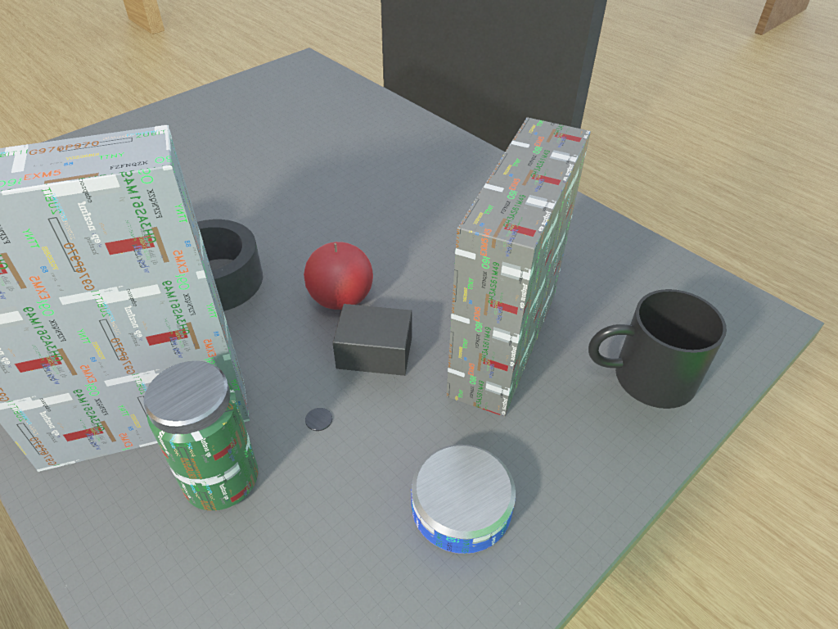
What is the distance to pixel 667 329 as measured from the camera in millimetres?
655

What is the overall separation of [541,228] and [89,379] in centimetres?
37.3

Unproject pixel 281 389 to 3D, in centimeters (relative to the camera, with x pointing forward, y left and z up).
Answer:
(63.7, 13.5, -7.4)

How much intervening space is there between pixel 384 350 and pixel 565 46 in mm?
1077

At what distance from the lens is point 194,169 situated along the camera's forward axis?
90.3 centimetres

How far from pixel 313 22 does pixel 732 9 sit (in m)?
2.06

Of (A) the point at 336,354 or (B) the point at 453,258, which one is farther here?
(B) the point at 453,258

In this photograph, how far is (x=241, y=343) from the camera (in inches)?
26.72

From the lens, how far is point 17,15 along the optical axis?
10.089 feet

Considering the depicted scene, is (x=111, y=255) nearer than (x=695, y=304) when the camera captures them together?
Yes

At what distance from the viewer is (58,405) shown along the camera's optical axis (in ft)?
1.72

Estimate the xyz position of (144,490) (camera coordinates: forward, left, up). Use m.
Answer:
(0.560, 0.237, -0.152)

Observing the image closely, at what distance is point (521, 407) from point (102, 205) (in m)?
0.40

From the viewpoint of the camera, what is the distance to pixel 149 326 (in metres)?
0.49

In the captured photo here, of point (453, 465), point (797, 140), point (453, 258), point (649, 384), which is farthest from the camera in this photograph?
point (797, 140)

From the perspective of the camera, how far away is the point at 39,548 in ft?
1.72

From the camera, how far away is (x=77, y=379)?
51.0 cm
